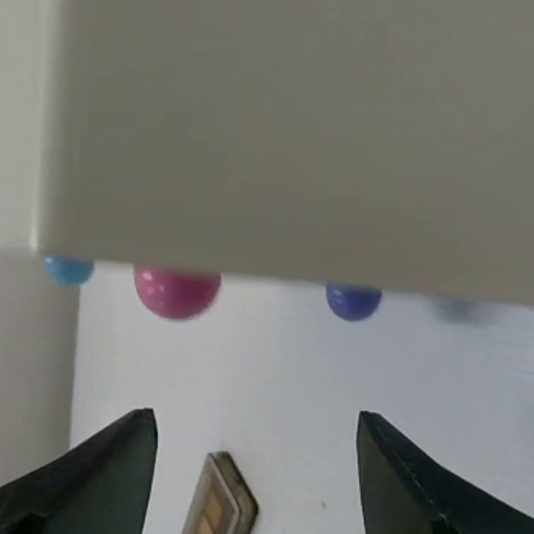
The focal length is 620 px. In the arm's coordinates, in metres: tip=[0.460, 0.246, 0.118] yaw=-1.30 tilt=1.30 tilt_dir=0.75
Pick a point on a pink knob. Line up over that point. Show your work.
Pink knob: pixel (177, 289)
Going straight down, the gripper lands at: (519, 430)
Error right in the picture ≈ 0.010 m (measured parallel to the ground, though from here the point appears left of the landing spot)
Error up in the picture ≈ 0.028 m
Picture right, in the arm's axes = (cos(yaw), sin(yaw)) = (cos(-1.30), sin(-1.30)) = (0.267, -0.964)
Picture up, in the arm's axes = (-sin(yaw), cos(yaw)) = (0.964, 0.267)
Move = error right × picture right + error up × picture up = 0.010 × (0.267, -0.964) + 0.028 × (0.964, 0.267) = (0.030, -0.002) m
Goal = tip + move = (0.460, 0.246) + (0.030, -0.002) = (0.490, 0.244) m
Length of the move = √(0.030² + (-0.002)²) = 0.030 m
Lined up already (within 0.02 m)? 0.030 ≥ 0.02, so no
